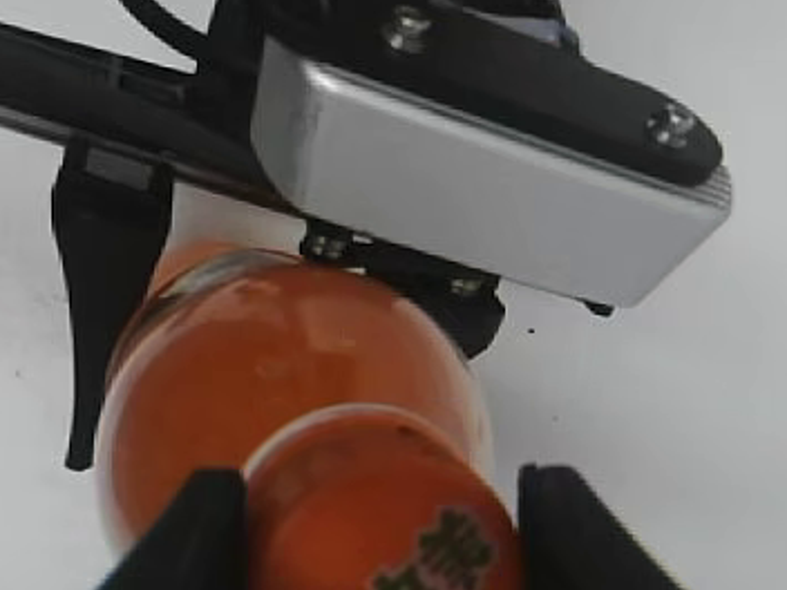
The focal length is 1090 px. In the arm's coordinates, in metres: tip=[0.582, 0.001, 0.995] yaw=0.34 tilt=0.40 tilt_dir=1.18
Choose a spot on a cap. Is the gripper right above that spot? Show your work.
Cap: at (385, 577)
Where the gripper would land: (385, 553)
Gap right in the image ≈ -0.004 m
Gap up in the image ≈ 0.001 m
Image right, in the arm's axes = (cos(yaw), sin(yaw)) = (cos(0.34), sin(0.34)) = (0.943, 0.333)
Image up, in the arm's axes = (-sin(yaw), cos(yaw)) = (-0.333, 0.943)
Move = gap right × image right + gap up × image up = -0.004 × (0.943, 0.333) + 0.001 × (-0.333, 0.943) = (-0.004, 0.000) m
Target = tip + move = (0.582, 0.001) + (-0.004, 0.000) = (0.578, 0.001) m
Length of the move = √((-0.004)² + 0.000²) = 0.004 m
Lined up (within 0.02 m)? 0.004 < 0.02, so yes
